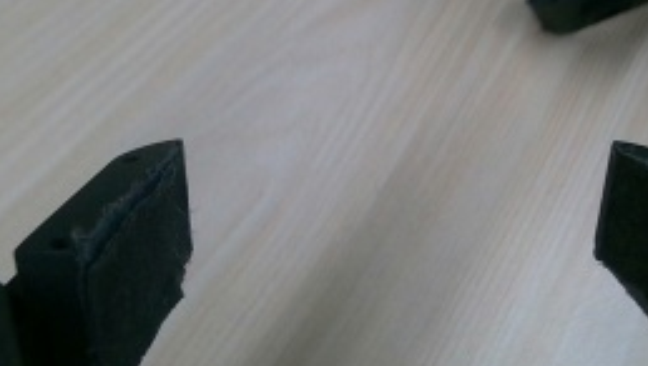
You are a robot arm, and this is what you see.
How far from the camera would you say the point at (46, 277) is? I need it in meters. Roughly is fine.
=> Approx. 0.07 meters.
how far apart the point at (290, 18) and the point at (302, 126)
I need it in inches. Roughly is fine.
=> Approx. 2 inches.
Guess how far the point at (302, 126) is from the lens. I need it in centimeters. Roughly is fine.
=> Approx. 19 centimeters.
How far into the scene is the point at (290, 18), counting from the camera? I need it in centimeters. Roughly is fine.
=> Approx. 21 centimeters.
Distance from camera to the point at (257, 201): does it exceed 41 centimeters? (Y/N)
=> N.
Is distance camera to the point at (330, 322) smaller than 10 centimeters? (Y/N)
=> N.
